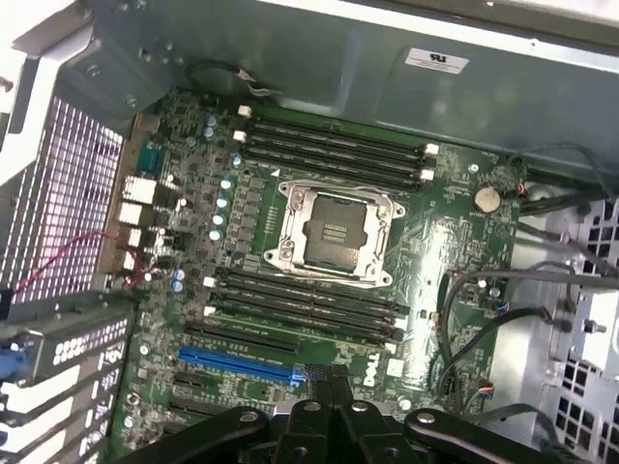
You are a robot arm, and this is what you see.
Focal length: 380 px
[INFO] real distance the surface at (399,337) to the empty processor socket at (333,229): 99 mm.
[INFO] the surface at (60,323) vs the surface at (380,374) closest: The surface at (60,323).
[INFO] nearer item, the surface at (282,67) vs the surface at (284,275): The surface at (282,67).
